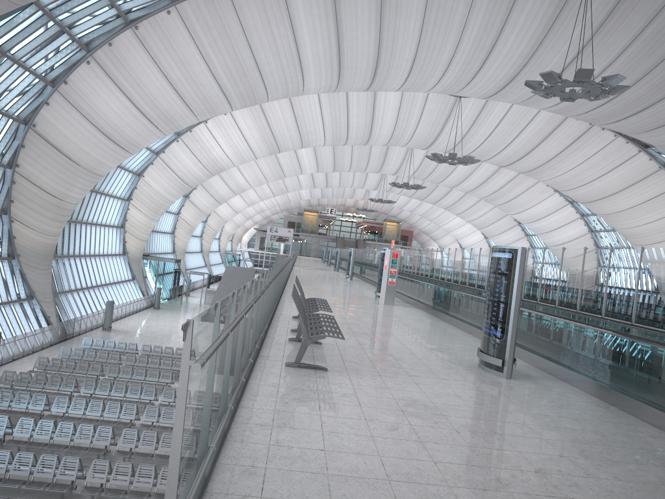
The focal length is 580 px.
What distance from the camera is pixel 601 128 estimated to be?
43.9 m

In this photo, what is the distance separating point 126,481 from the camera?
1403 cm

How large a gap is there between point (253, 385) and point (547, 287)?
365 inches

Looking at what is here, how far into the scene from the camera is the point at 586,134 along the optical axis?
4470cm

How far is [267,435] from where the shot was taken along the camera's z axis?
4500mm

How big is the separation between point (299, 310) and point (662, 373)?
4.23m

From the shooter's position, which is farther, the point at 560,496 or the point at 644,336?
the point at 644,336

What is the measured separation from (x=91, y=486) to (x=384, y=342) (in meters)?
8.19

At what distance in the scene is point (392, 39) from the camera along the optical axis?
2808 cm

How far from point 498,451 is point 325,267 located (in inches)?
2013

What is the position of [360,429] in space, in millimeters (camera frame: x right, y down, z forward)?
(236, 1542, 4927)

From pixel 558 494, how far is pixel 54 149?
29.3m

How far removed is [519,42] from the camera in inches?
1107

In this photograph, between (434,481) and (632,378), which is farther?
(632,378)

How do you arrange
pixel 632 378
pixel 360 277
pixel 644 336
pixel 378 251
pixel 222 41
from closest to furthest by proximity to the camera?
1. pixel 632 378
2. pixel 644 336
3. pixel 222 41
4. pixel 360 277
5. pixel 378 251

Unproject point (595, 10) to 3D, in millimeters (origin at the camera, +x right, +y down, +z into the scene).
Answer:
(11850, -10766, 25979)

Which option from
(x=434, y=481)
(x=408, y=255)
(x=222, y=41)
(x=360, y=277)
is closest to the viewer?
(x=434, y=481)

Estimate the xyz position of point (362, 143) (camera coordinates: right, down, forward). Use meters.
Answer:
(2.65, -9.53, 51.69)

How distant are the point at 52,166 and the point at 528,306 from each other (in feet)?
80.9

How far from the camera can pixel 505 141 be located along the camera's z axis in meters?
47.6

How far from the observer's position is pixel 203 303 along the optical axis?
5339 cm

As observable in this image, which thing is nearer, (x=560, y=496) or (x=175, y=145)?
(x=560, y=496)

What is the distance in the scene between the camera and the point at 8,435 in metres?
16.9
